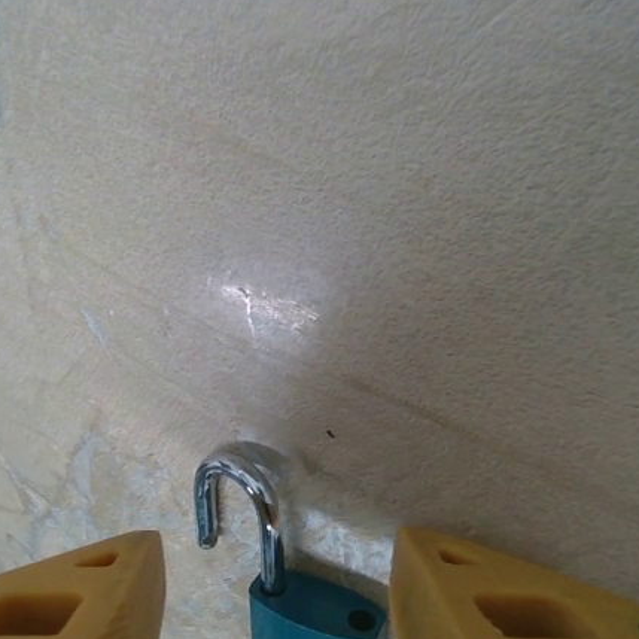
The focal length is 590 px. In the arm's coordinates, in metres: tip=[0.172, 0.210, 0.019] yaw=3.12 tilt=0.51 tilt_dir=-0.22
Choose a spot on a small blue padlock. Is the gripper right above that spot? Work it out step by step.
Small blue padlock: at (316, 630)
Going straight down, the gripper lands at: (312, 515)
Gap right in the picture ≈ 0.005 m
Gap up in the picture ≈ -0.016 m
Picture right, in the arm's axes = (cos(yaw), sin(yaw)) = (cos(3.12), sin(3.12)) = (-1.000, 0.022)
Picture up, in the arm's axes = (-sin(yaw), cos(yaw)) = (-0.022, -1.000)
Move = gap right * picture right + gap up * picture up = 0.005 * (-1.000, 0.022) + (-0.016) * (-0.022, -1.000) = (-0.005, 0.016) m
New position = tip + move = (0.172, 0.210) + (-0.005, 0.016) = (0.167, 0.226) m
Length of the move = sqrt((-0.005)^2 + 0.016^2) = 0.017 m
Lined up (within 0.02 m)? 0.017 < 0.02, so yes
